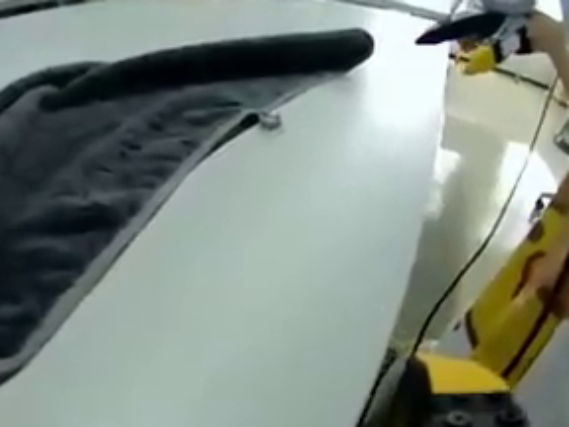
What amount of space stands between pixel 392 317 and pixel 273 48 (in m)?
0.42

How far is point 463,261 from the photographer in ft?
5.46

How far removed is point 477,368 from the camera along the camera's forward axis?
103mm

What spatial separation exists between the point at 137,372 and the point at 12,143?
0.23 metres

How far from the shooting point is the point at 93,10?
1.00m

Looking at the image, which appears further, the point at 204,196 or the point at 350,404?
the point at 204,196

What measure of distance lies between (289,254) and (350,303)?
5.0cm

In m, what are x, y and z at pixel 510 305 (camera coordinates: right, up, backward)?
(0.184, -0.076, -0.293)

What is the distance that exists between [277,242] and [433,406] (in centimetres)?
17.9

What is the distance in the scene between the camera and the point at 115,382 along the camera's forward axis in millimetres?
158

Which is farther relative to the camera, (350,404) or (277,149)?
(277,149)

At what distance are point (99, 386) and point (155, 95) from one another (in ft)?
1.07

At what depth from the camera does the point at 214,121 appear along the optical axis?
37.0cm

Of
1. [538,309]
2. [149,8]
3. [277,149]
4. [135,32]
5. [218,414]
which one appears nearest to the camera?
[218,414]

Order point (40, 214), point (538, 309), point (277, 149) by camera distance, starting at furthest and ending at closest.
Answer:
point (277, 149)
point (538, 309)
point (40, 214)

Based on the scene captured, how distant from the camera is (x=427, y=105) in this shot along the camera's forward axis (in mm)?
538

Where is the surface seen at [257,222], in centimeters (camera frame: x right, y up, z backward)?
(-1.7, -0.6, -27.2)

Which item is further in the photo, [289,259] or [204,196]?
[204,196]

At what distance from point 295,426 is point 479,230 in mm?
1962

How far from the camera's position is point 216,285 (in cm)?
21.9

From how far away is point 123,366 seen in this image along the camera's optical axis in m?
0.17

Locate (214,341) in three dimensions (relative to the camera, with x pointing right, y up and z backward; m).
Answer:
(-0.031, -0.061, -0.189)

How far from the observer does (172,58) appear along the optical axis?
45.5 cm
